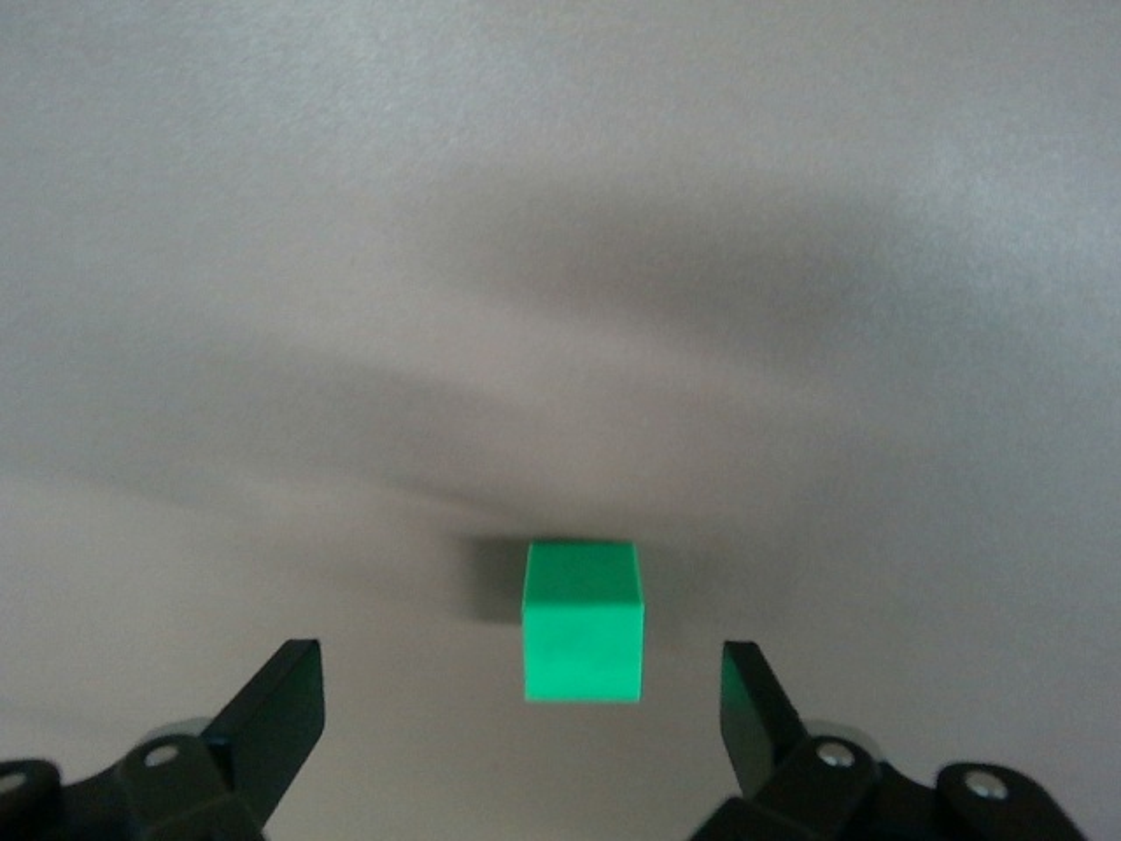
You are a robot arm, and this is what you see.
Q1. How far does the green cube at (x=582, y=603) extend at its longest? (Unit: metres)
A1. about 0.047 metres

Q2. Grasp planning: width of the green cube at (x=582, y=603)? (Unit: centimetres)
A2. about 3.2 centimetres

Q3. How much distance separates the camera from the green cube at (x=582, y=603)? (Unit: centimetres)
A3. about 18.4 centimetres

